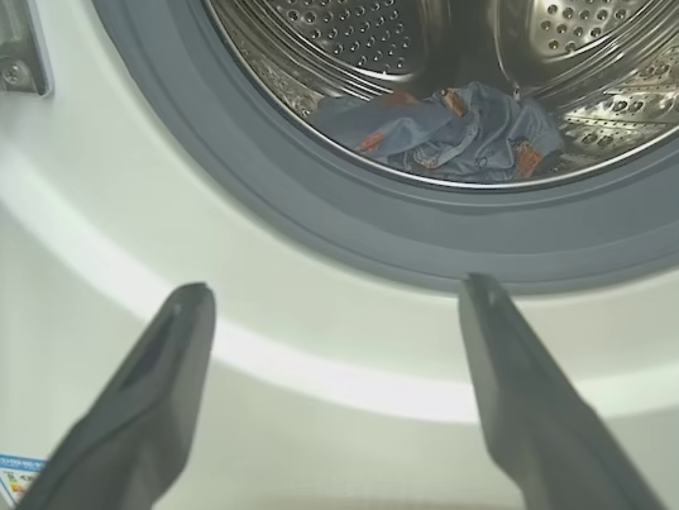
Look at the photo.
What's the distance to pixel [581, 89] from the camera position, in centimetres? 54.1 centimetres
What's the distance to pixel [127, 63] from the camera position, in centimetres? 22.7 centimetres
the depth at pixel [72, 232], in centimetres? 28.3 centimetres
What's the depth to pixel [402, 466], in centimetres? 38.3 centimetres
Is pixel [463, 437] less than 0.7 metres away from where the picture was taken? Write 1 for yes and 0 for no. 1
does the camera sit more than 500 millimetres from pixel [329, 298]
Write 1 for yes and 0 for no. 0
